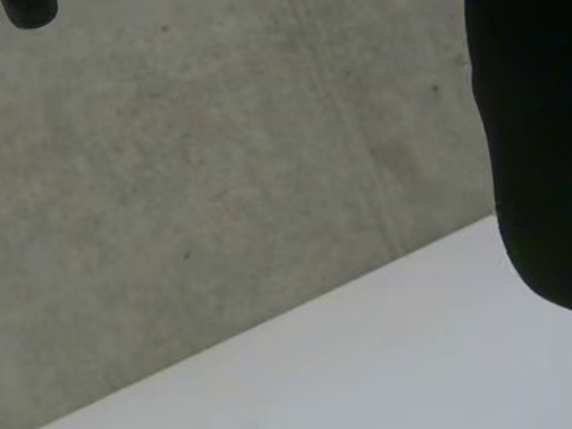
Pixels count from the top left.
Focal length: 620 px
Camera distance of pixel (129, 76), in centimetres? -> 60.2 centimetres or so.
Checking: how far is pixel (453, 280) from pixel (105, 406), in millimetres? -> About 359 millimetres.
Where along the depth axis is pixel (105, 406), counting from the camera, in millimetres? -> Around 611 millimetres.
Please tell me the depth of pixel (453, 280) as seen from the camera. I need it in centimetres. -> The camera is 58.2 centimetres from pixel (453, 280).
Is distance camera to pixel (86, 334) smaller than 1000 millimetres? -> Yes.
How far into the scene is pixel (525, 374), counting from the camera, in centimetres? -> It's roughly 40.5 centimetres from the lens.
